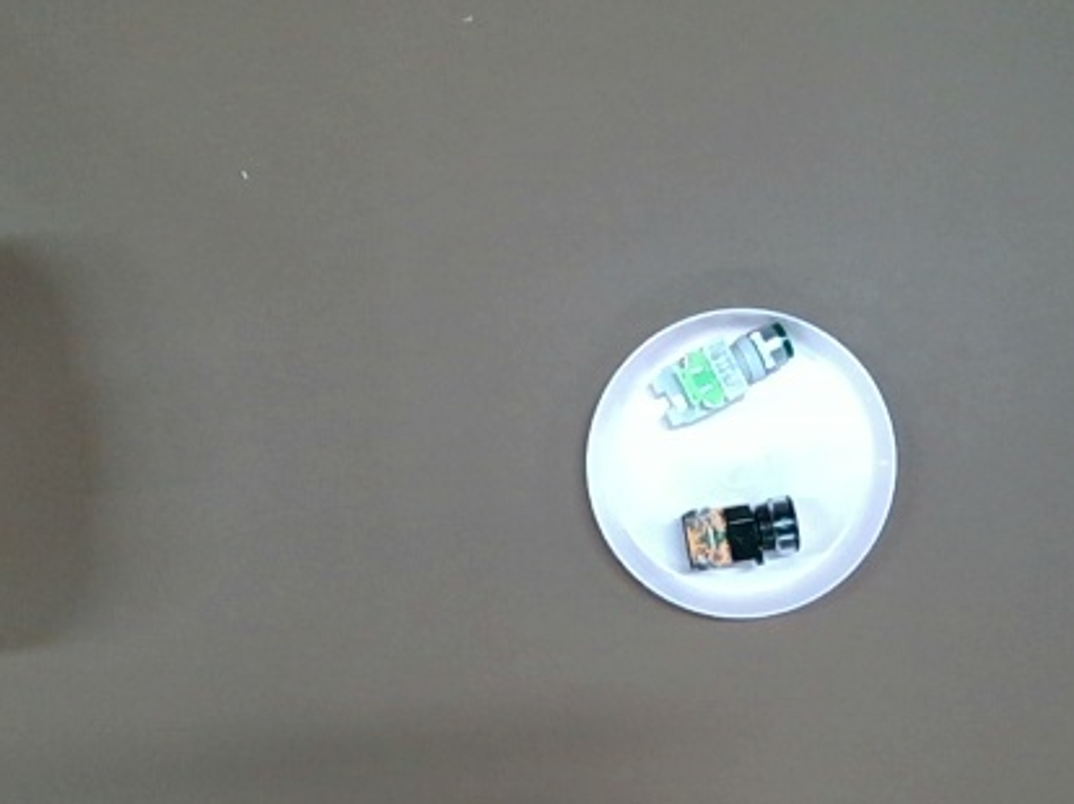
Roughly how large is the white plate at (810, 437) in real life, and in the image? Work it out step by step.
Physical size ≈ 18.3 cm
Opposite edges: (632, 573), (849, 356)
Size in the image = sqrt((849 - 632)^2 + (573 - 356)^2) = 307 px
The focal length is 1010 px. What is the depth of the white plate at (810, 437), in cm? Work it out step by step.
Depth = focal length * physical size / size in the image = 1010 * 18.3 / 307 = 60.2 cm
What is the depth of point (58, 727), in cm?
63.0
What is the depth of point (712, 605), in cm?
60.7
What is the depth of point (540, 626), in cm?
62.2
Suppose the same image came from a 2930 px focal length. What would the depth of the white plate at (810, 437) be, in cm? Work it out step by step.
Depth = focal length * physical size / size in the image = 2930 * 18.3 / 307 = 174.7 cm
